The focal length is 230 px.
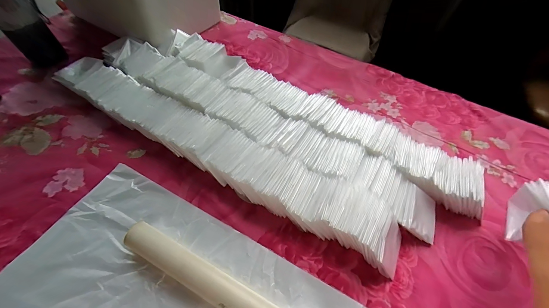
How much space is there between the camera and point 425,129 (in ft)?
1.769

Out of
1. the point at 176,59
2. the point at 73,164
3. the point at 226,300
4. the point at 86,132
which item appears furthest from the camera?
the point at 176,59

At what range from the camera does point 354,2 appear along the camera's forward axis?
3.572ft

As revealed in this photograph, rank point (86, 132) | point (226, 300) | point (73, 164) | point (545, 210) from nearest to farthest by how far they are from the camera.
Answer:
point (226, 300)
point (545, 210)
point (73, 164)
point (86, 132)

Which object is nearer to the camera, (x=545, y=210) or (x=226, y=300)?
(x=226, y=300)

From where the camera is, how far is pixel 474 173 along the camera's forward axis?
41.4 centimetres

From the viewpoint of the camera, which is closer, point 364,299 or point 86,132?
point 364,299

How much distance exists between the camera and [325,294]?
1.119ft

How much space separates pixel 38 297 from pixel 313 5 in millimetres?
1396

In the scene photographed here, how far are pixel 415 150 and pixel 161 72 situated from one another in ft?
1.823

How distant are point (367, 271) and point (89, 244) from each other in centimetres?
43.2

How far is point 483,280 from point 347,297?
0.740 feet

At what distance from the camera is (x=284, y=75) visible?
623 mm

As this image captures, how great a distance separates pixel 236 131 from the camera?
452 mm

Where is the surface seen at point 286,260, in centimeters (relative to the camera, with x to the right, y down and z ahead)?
(1.8, 16.5, 35.9)

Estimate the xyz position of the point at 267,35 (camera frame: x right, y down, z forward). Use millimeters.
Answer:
(-22, -362, 711)

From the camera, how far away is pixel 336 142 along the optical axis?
1.471ft

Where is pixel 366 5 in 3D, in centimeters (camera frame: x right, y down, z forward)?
(42.4, -68.5, 106.5)

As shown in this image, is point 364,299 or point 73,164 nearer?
point 364,299

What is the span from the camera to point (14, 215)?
0.374 metres

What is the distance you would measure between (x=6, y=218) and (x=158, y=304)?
0.964 feet

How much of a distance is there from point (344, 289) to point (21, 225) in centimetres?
50.6

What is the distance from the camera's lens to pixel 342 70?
0.648 m
